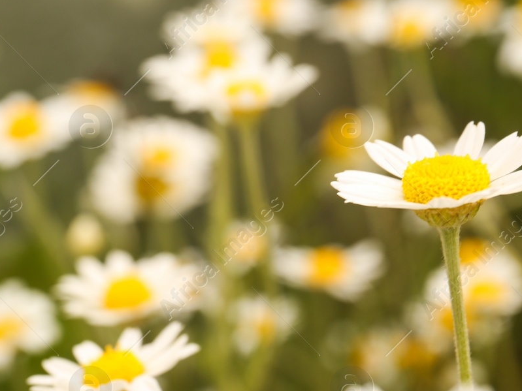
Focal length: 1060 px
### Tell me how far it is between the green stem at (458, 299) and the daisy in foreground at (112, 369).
Straight line: 5.3 centimeters.

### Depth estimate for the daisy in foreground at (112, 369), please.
Roughly 15.3 centimeters from the viewpoint.

